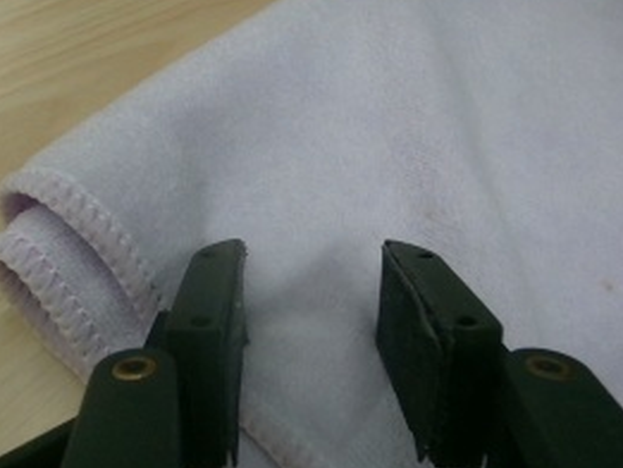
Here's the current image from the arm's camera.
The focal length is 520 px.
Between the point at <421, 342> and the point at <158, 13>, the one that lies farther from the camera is the point at <158, 13>.
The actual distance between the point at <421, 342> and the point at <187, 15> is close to 13.4 centimeters.
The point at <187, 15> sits 16.4 centimeters from the camera.
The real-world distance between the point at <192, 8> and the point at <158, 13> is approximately 1.2 centimeters.
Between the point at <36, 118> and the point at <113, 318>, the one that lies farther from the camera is the point at <36, 118>.
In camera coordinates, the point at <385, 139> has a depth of 14.0 centimeters.
